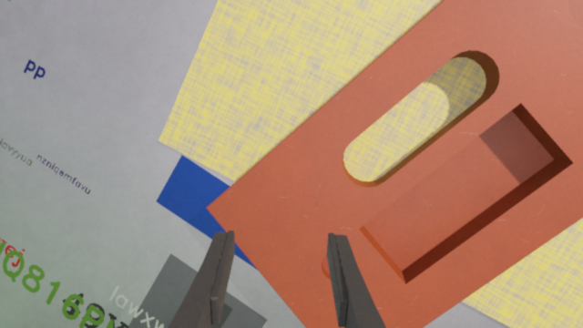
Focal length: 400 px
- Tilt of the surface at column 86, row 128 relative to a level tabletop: 0°
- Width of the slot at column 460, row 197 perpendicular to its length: 3.3 centimeters
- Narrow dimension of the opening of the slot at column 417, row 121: 2.3 centimeters
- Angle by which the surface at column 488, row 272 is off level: 0°
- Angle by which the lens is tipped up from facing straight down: 11°
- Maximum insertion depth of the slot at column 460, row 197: 1.7 centimeters
